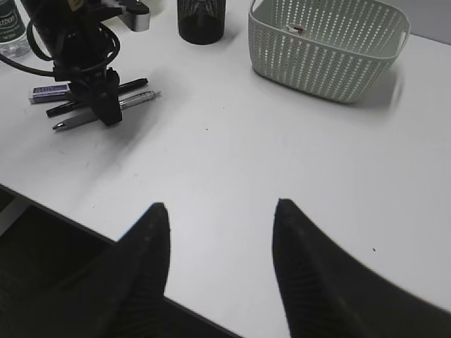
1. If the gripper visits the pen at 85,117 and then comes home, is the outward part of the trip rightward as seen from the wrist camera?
No
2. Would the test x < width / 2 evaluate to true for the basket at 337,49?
No
